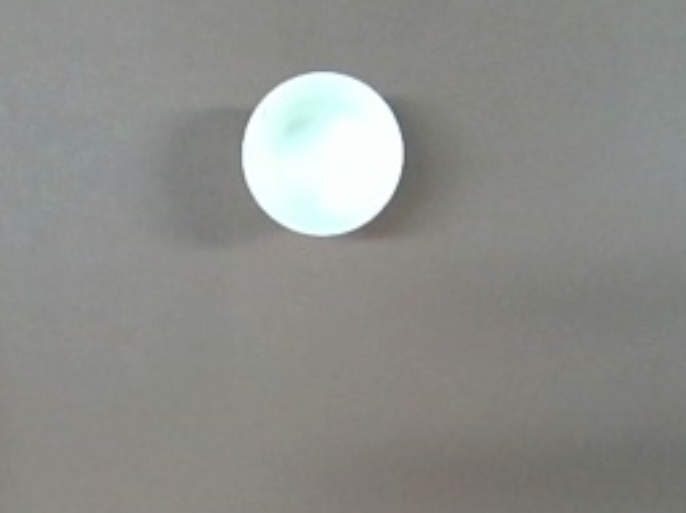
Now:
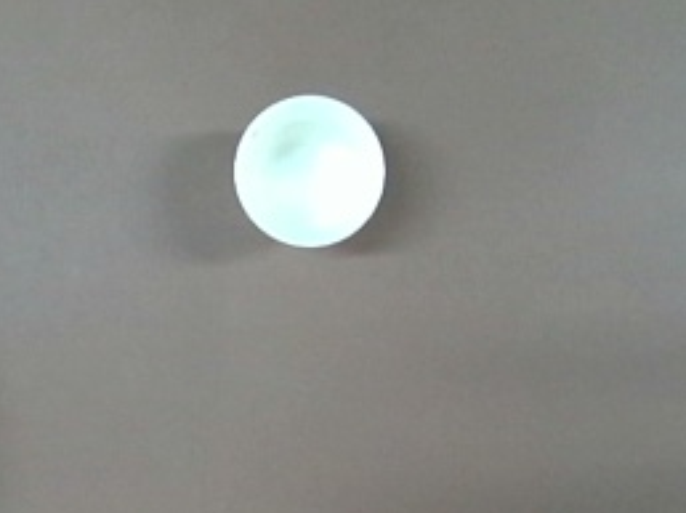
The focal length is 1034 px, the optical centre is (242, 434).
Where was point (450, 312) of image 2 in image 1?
[468, 300]
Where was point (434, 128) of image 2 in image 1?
[454, 105]
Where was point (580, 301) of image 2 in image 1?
[605, 289]
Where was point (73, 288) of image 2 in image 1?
[70, 273]
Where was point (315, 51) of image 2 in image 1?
[328, 21]
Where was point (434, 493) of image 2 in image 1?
[448, 488]
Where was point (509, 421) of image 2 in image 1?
[527, 414]
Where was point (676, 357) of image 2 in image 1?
out of view
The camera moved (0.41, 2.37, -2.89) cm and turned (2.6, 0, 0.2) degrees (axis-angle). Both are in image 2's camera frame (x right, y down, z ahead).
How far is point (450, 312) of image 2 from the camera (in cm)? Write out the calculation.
Same point in image 1: (468, 300)
Lens distortion: small
With the camera's turn undone = (468, 300) rotated by (-2.6, 0, -0.2) degrees = (467, 347)
Parallax in y = 347 - 312 = 35 px
Pixels from centre = 347 - 434 = -87 px
Depth = (focal length * move down - pixels from centre * move ahead) / parallax = (1034 * 2.37 - (-87) * (-2.89)) / 35 = (2450.58 - 251.43) / 35 = 2199.15 / 35 = 62.8 cm
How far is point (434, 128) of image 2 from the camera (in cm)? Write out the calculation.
Same point in image 1: (454, 105)
Lens distortion: small
With the camera's turn undone = (454, 105) rotated by (-2.6, 0, -0.2) degrees = (450, 155)
Parallax in y = 155 - 128 = 27 px
Pixels from centre = 155 - 434 = -279 px
Depth = (focal length * move down - pixels from centre * move ahead) / parallax = (1034 * 2.37 - (-279) * (-2.89)) / 27 = (2450.58 - 806.31) / 27 = 1644.27 / 27 = 60.9 cm
